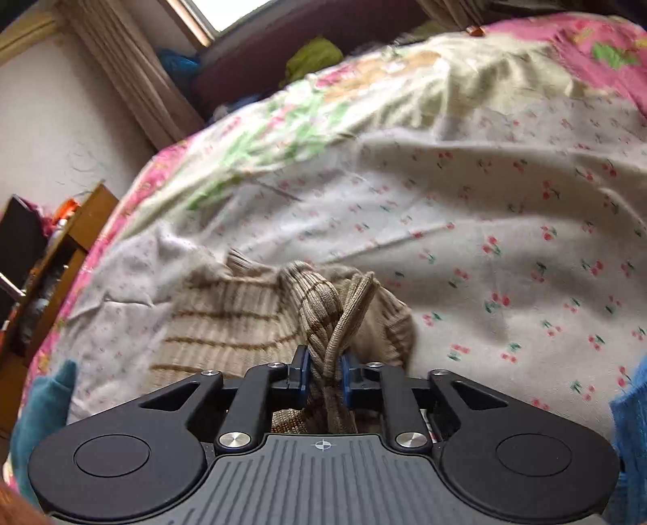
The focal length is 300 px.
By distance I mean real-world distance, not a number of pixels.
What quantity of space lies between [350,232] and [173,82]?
2275 mm

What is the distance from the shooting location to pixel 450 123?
0.286 metres

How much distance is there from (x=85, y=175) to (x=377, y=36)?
210.9 centimetres

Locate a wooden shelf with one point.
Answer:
(53, 259)

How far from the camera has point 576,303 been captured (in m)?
0.139

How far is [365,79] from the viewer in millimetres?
535

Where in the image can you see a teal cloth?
(45, 408)

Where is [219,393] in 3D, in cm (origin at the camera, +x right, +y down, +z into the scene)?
(-3.0, 3.3, 7.8)

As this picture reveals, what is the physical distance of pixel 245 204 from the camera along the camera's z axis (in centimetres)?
40.2

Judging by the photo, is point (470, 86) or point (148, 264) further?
point (148, 264)

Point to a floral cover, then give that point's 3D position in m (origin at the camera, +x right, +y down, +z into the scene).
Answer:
(283,133), at (-0.075, -0.269, 0.509)

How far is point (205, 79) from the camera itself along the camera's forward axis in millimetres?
1689

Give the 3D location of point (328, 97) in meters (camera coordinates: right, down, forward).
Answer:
(0.008, -0.387, 0.560)

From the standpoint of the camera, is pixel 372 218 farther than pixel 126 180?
No

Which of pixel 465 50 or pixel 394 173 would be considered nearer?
pixel 394 173

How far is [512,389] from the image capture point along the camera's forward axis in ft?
0.425

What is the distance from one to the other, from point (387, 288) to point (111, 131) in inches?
98.56

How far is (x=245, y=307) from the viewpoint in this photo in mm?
194

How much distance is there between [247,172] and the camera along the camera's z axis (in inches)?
17.27

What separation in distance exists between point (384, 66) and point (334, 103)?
20.0 cm

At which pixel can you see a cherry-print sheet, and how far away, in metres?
(506, 226), 0.189 metres
